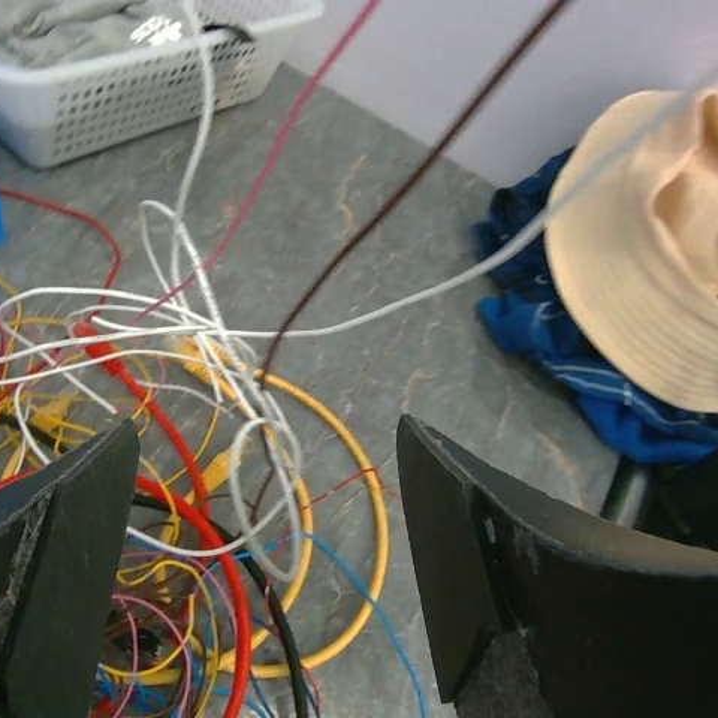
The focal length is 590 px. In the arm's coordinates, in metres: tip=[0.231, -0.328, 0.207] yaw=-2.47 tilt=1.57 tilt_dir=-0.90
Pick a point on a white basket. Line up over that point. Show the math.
White basket: at (132, 97)
Going straight down, the gripper lands at: (196, 632)
Offset right in the image ~ -0.091 m
Offset up in the image ~ 0.389 m
Image right, in the arm's axes = (cos(yaw), sin(yaw)) = (cos(-2.47), sin(-2.47)) = (-0.783, -0.622)
Image up, in the arm's axes = (-sin(yaw), cos(yaw)) = (0.622, -0.783)
Move = offset right * image right + offset up * image up = -0.091 * (-0.783, -0.622) + 0.389 * (0.622, -0.783) = (0.313, -0.248) m
Goal = tip + move = (0.231, -0.328) + (0.313, -0.248) = (0.544, -0.576) m
Length of the move = sqrt(0.313**2 + (-0.248)**2) = 0.399 m
Lined up already (within 0.02 m)? 0.399 >= 0.02, so no
